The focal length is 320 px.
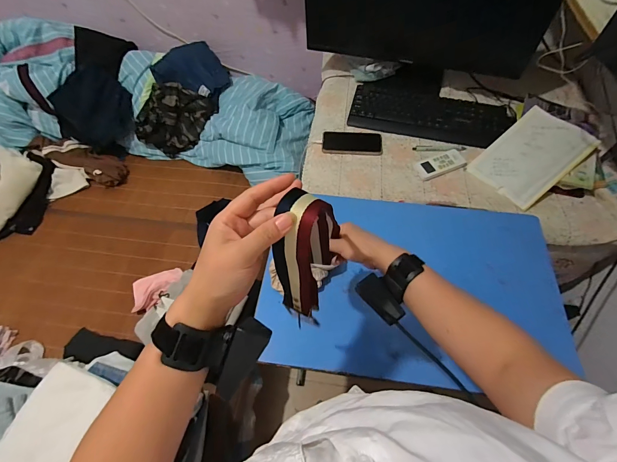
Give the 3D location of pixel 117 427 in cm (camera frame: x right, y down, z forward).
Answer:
(-15.5, 15.9, 26.0)

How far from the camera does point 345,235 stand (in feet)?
1.580

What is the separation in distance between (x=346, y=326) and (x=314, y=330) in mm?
63

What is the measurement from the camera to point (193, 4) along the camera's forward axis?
1252 millimetres

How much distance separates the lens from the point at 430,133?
0.912 m

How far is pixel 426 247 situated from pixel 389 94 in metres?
0.501

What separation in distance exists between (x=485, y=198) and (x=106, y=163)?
1320 millimetres

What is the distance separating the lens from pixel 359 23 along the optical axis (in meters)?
1.051

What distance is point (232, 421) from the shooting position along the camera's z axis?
2.856 ft

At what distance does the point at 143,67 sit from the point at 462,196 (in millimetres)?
1313

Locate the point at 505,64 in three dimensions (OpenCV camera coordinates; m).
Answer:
(0.544, -0.461, 0.886)

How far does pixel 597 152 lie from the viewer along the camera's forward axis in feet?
2.674

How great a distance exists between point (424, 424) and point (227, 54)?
5.110ft

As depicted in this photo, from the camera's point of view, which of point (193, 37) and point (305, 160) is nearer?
point (305, 160)

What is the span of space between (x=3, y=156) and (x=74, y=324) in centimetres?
75.5

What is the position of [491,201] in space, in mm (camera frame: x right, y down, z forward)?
(453, -74, 794)

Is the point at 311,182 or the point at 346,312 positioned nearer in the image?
the point at 346,312

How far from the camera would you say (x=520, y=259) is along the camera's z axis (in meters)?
0.666

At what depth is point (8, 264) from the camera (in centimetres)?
104.2

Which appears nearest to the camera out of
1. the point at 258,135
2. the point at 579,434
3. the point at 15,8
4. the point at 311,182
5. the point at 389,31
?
the point at 579,434

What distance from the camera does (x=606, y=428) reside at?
0.209 m

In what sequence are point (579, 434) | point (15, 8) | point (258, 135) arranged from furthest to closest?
1. point (15, 8)
2. point (258, 135)
3. point (579, 434)

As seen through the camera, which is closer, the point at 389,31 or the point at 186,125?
the point at 389,31
